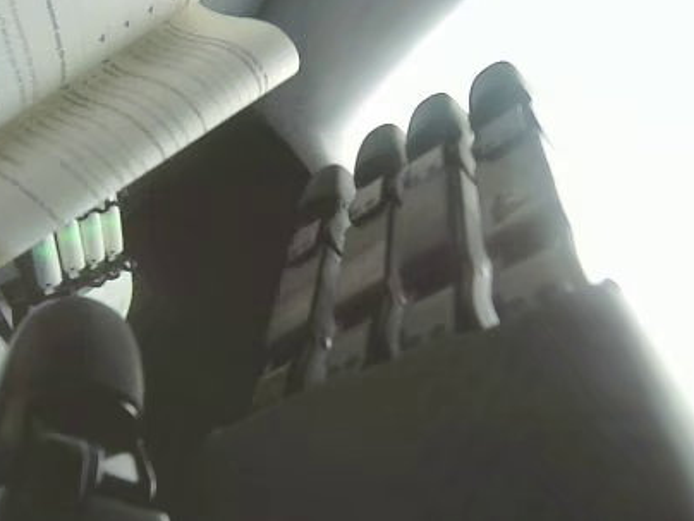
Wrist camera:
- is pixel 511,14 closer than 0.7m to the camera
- Yep.
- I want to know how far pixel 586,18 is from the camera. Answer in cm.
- 37.5cm, roughly.
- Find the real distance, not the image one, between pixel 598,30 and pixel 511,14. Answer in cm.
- 5.9cm or so.
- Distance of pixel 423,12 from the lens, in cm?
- That's 43.2cm.
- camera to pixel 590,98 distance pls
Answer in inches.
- I'd say 15.9in.
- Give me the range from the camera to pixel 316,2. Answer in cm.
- 46.9cm.
